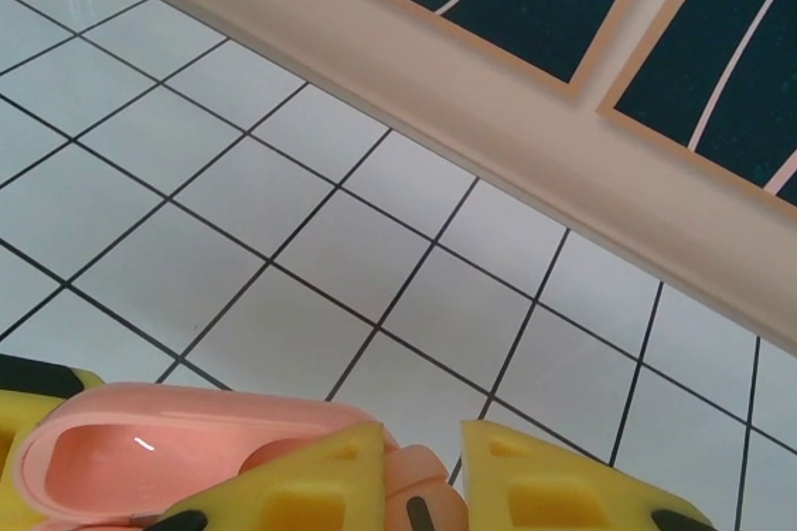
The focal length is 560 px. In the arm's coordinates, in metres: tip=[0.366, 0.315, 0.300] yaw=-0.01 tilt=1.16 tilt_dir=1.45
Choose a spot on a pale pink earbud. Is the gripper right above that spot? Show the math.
Pale pink earbud: pixel (416, 521)
Going straight down, the gripper lands at: (425, 453)
Error right in the picture: about -0.004 m
Error up in the picture: about -0.013 m
Picture right, in the arm's axes = (cos(yaw), sin(yaw)) = (cos(-0.01), sin(-0.01)) = (1.000, -0.010)
Picture up, in the arm's axes = (-sin(yaw), cos(yaw)) = (0.010, 1.000)
Move = error right * picture right + error up * picture up = -0.004 * (1.000, -0.010) + (-0.013) * (0.010, 1.000) = (-0.004, -0.013) m
New position = tip + move = (0.366, 0.315) + (-0.004, -0.013) = (0.362, 0.302) m
Length of the move = sqrt((-0.004)^2 + (-0.013)^2) = 0.014 m
Lined up (within 0.02 m)? 0.014 < 0.02, so yes
